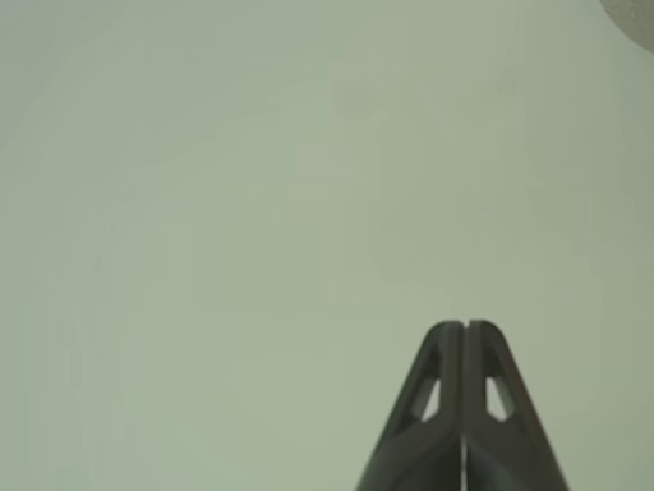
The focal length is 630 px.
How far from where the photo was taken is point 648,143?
1.731ft

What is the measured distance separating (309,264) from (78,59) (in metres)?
0.230

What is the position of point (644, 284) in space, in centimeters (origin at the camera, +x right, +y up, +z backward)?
(30.8, -3.4, -56.9)

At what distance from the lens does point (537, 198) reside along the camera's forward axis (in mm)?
553

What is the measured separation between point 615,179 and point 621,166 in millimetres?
13

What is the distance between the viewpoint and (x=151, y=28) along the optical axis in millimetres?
539

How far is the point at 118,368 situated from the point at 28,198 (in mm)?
163

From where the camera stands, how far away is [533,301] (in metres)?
0.584

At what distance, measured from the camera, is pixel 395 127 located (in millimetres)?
545

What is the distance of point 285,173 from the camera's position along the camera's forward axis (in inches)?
22.29

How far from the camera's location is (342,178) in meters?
0.563

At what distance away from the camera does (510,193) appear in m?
0.554

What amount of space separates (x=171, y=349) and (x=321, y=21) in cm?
31.9

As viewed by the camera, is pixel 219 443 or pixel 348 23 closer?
pixel 348 23

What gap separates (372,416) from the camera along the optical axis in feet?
2.046

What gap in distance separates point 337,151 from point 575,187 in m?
0.211

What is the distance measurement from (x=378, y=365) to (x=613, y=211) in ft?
0.887

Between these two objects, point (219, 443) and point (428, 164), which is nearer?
point (428, 164)

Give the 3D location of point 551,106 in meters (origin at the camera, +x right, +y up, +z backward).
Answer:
(0.189, 0.121, -0.526)

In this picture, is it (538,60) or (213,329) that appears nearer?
(538,60)

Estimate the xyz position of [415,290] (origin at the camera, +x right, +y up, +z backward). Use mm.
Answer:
(81, -41, -590)
